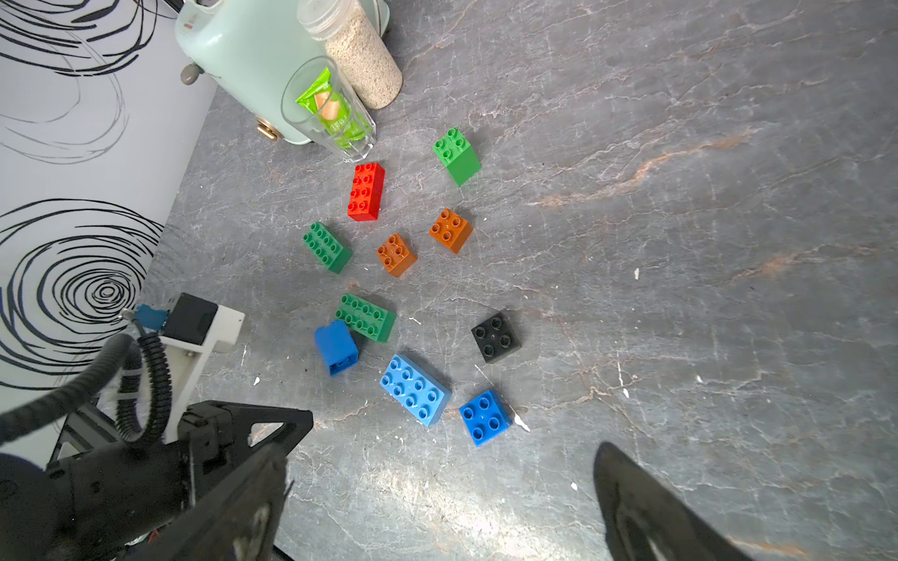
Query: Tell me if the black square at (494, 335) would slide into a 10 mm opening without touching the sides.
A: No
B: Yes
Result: A
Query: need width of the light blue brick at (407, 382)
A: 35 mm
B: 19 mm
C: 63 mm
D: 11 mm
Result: A
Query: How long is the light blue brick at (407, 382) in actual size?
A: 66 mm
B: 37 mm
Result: A
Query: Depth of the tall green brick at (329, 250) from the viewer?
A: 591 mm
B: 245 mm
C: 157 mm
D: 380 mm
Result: D
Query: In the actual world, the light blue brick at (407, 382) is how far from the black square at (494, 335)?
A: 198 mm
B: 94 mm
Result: B
